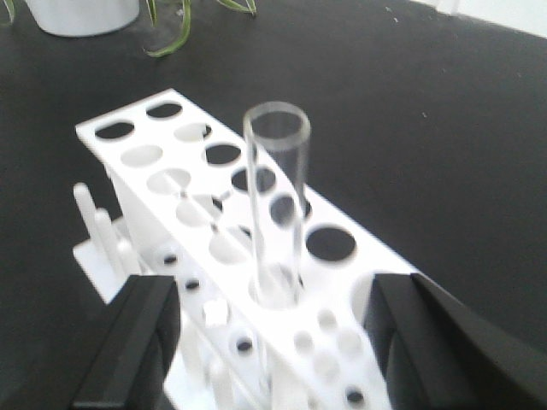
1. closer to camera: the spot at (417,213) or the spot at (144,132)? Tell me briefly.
The spot at (144,132), it seems.
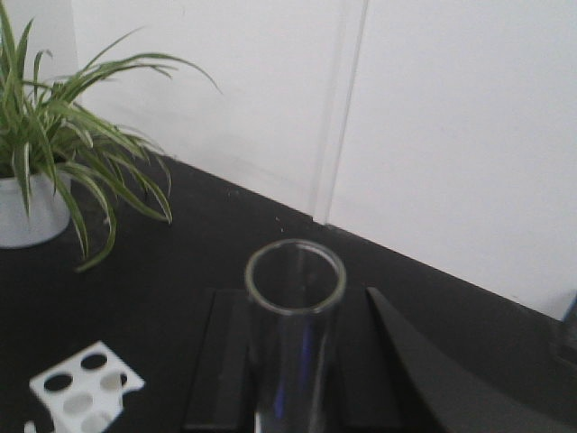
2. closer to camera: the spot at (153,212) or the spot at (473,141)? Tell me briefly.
The spot at (473,141), it seems.
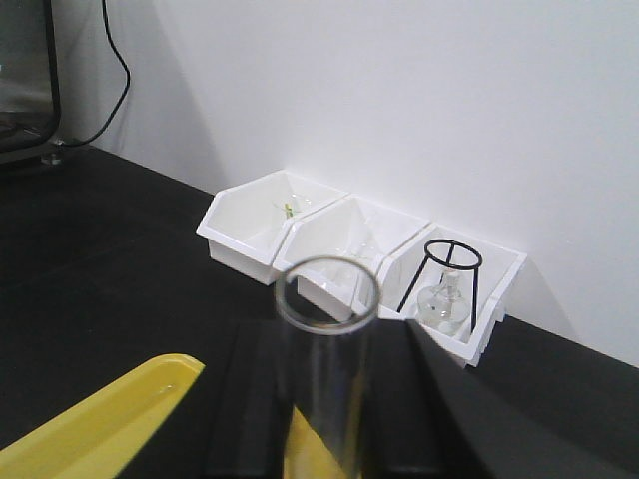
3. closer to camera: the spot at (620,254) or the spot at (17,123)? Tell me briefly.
The spot at (620,254), it seems.
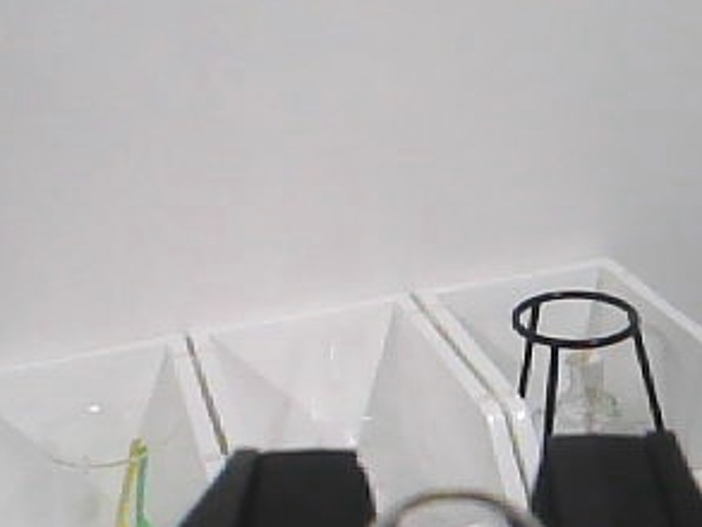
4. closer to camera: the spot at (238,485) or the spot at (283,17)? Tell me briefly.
The spot at (238,485), it seems.
